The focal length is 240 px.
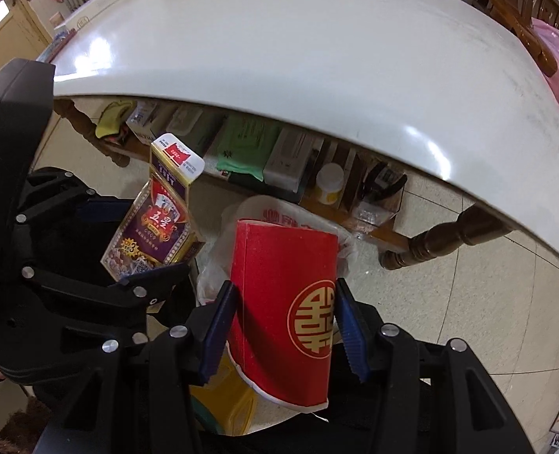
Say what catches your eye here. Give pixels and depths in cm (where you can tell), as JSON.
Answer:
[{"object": "red paper cup", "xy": [286, 312], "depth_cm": 9.6}, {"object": "yellow stool", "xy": [227, 406], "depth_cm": 34.0}, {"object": "white table", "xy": [325, 73], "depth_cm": 11.7}, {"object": "white plastic bag", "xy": [278, 218]}]

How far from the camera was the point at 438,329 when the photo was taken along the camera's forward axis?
1.741ft

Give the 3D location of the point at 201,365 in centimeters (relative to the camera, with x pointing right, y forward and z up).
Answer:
(-2.5, 6.3, -4.3)

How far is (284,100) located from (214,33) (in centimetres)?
10.1

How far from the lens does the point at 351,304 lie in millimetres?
94

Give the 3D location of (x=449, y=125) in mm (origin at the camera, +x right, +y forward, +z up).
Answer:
(98, 105, 59)

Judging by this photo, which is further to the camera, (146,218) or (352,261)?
(352,261)

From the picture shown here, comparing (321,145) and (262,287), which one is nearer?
(262,287)

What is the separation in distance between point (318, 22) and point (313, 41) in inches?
1.17

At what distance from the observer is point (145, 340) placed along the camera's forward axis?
0.083m

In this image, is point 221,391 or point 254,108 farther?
point 221,391

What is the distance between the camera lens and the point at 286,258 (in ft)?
0.322

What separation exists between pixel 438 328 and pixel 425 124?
2.168 feet

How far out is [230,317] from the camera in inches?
3.94

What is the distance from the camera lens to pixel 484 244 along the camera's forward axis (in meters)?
0.580

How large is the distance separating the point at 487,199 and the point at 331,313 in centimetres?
11.2

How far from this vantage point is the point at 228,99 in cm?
12.4

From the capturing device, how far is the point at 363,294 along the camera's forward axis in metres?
0.574
